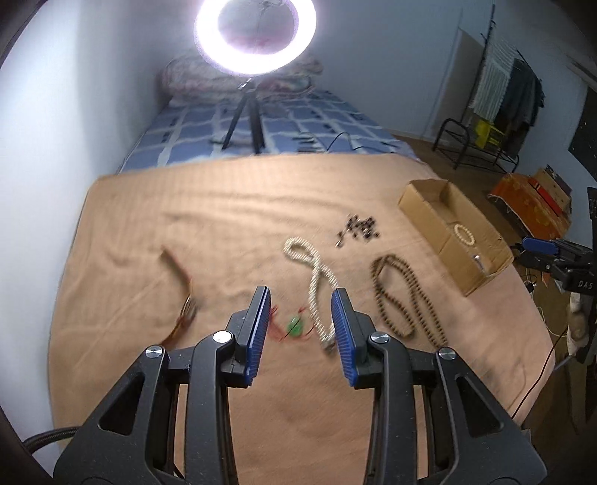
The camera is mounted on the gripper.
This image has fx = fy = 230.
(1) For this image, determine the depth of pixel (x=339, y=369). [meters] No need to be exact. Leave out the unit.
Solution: 0.24
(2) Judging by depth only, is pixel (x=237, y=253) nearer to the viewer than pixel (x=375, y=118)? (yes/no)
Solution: yes
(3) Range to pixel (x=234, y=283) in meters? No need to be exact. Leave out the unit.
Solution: 0.30
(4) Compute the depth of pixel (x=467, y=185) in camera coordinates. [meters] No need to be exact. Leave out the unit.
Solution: 1.44
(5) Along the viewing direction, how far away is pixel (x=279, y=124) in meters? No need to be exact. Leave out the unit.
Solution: 0.75
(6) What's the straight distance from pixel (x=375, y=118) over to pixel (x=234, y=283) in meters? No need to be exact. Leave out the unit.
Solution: 1.92
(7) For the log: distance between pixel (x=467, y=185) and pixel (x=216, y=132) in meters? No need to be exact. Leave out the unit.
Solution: 1.78
